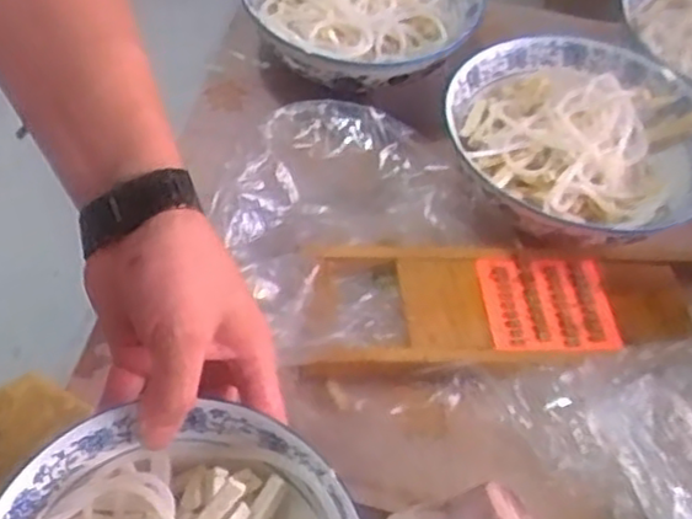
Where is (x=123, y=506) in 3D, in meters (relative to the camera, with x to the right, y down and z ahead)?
(-0.110, 0.121, 0.398)

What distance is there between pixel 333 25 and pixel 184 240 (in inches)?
15.57

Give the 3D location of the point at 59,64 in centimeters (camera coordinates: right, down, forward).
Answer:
(-14.4, -9.8, 40.7)

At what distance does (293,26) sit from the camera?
737 millimetres

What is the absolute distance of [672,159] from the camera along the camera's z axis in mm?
751

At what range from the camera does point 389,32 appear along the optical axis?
76.1 centimetres

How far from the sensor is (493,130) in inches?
27.69

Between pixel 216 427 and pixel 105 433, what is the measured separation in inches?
2.23

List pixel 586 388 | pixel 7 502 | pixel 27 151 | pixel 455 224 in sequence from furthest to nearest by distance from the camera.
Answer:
1. pixel 455 224
2. pixel 27 151
3. pixel 586 388
4. pixel 7 502

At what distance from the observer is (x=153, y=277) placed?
39.4 cm

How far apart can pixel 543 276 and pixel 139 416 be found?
1.229 feet

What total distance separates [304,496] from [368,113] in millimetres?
330

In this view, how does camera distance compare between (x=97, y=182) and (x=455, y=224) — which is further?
(x=455, y=224)

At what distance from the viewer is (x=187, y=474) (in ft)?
1.39

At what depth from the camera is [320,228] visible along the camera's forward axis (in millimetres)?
675

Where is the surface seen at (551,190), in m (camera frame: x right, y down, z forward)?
(0.160, -0.055, 0.677)

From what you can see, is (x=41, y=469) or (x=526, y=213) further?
(x=526, y=213)

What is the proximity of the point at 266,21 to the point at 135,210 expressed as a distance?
0.39m

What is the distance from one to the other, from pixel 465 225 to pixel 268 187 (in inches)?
6.91

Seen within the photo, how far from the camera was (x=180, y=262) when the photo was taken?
0.40 meters

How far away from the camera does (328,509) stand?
39.9 centimetres

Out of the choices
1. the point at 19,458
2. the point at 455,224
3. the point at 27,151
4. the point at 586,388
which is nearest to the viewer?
the point at 19,458

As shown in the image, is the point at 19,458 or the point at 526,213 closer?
the point at 19,458
